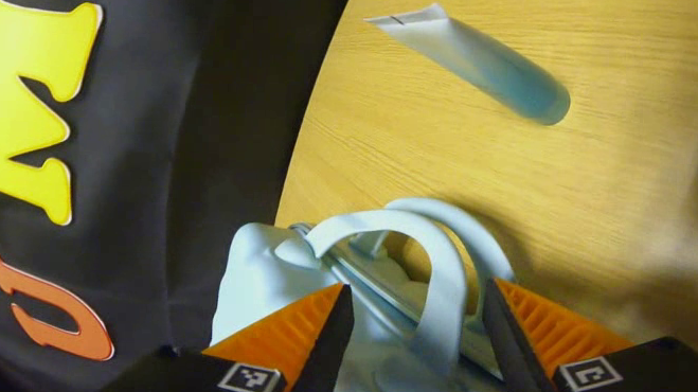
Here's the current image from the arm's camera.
1. Is the spot at pixel x=132, y=144 more remote from the camera than the spot at pixel x=429, y=167? Answer yes or no.
Yes
2. What's the z-distance of the spot at pixel x=436, y=364 from the camera? Use centimetres.
Roughly 12.9 cm
3. Find the depth of the spot at pixel x=429, y=317. Use centimetres.
Roughly 14.4 cm
